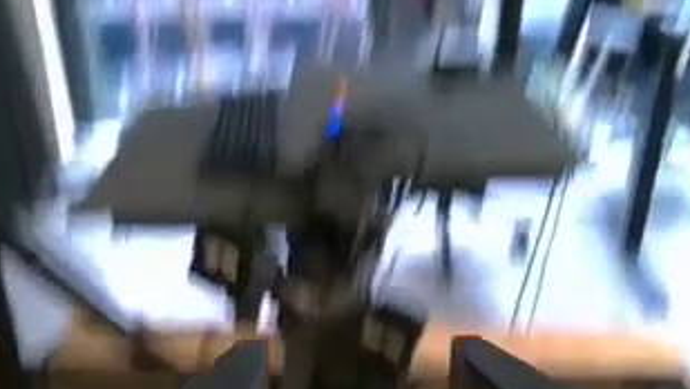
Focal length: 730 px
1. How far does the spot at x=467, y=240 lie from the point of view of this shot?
3040 millimetres.
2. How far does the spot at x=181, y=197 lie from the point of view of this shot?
1149 millimetres.
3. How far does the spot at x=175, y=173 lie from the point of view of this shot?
1241 millimetres.
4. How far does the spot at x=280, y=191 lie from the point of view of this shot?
1181 millimetres.
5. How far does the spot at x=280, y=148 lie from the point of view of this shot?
1257 millimetres.
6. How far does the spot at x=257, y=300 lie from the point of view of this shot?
555 millimetres.
